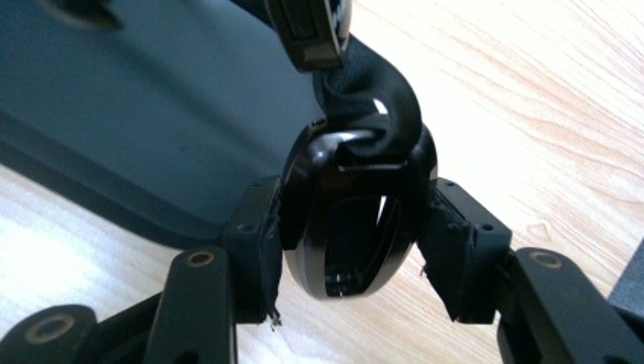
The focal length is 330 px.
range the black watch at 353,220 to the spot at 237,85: 149 millimeters.
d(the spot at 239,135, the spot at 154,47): 74 millimeters.
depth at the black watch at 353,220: 96 millimeters.
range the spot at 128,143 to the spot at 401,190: 183 millimeters.
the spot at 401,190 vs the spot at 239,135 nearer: The spot at 401,190.
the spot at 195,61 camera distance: 206 millimeters.
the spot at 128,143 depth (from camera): 204 millimeters.
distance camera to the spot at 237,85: 210 millimeters.
